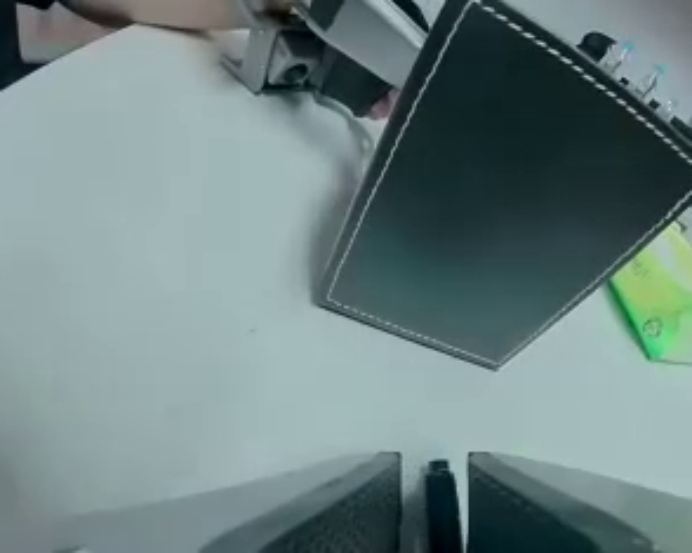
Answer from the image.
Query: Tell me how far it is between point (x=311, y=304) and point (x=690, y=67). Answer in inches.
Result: about 185.7 inches
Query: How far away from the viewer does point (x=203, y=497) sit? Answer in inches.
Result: about 4.3 inches
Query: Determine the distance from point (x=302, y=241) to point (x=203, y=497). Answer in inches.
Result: about 4.3 inches
